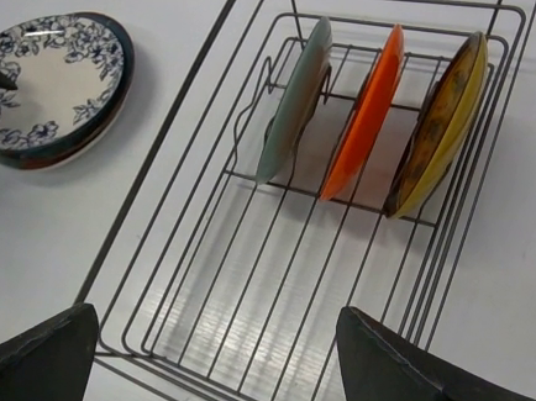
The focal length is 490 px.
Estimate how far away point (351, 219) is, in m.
0.45
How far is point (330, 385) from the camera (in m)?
0.41
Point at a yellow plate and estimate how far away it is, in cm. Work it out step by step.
Location: (446, 120)
Edge pixels: (403, 215), (483, 34)
Size in the image = sqrt((483 - 403)**2 + (215 - 34)**2) = 198 px
Physical size ~ 13.4 cm
Depth = focal length * physical size / size in the image = 490 * 13.4 / 198 = 33.2 cm
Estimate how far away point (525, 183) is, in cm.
41.6
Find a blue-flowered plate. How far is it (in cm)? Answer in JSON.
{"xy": [69, 62], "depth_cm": 59.3}
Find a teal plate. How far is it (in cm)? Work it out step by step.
Location: (300, 98)
Edge pixels: (266, 181), (330, 23)
Size in the image = sqrt((330 - 266)**2 + (181 - 23)**2) = 170 px
Physical size ~ 13.4 cm
Depth = focal length * physical size / size in the image = 490 * 13.4 / 170 = 38.6 cm
